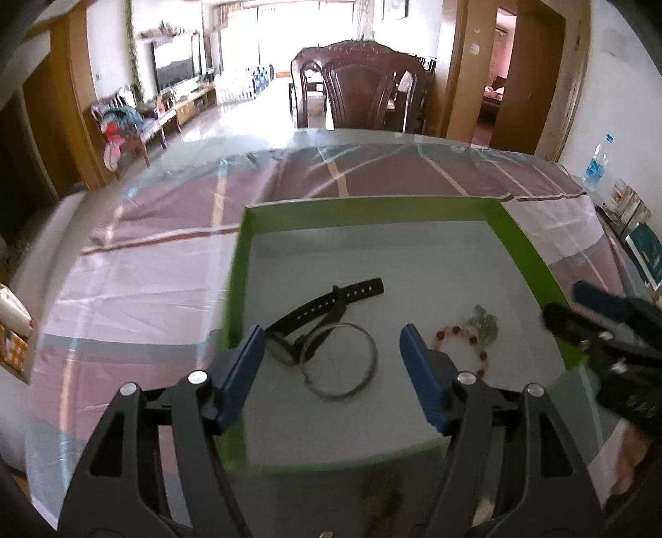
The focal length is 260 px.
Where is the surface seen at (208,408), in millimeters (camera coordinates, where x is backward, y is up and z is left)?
(-61, -44, 37)

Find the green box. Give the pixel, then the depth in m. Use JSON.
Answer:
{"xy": [525, 244], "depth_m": 0.206}

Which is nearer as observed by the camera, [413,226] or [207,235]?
[413,226]

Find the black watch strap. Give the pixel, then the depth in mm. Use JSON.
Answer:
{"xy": [331, 300], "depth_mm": 219}

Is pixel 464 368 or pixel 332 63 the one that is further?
pixel 332 63

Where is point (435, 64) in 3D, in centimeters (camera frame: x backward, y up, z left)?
(-163.3, 180.2, -94.7)

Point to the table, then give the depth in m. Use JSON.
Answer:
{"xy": [158, 269], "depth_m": 0.260}

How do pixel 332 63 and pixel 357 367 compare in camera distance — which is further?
pixel 332 63

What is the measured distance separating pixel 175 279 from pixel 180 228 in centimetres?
9.3

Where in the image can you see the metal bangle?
[343, 364]

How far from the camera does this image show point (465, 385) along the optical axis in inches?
2.67

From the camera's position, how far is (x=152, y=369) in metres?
0.18

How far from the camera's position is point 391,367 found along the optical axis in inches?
7.70

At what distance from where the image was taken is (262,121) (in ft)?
9.08

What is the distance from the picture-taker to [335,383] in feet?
0.60

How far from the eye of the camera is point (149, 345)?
19.7 centimetres

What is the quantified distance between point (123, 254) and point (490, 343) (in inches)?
18.23

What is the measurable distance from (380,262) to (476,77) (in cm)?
218.2

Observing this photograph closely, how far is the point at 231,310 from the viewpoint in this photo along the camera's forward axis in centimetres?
15.6

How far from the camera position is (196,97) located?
2945 millimetres

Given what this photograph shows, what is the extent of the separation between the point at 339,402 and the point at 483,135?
13.309 feet
